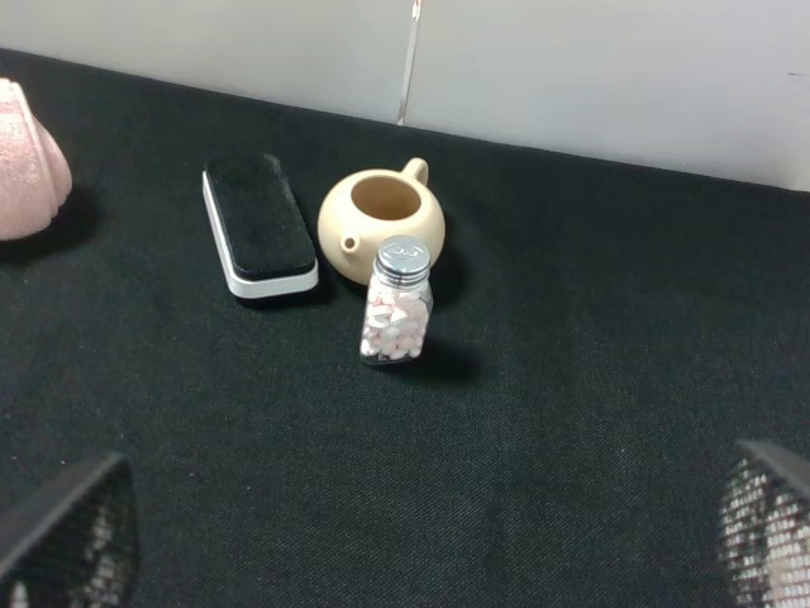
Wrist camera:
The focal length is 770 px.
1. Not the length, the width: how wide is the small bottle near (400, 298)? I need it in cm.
~4.0 cm
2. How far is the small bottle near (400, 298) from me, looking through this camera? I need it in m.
~0.447 m
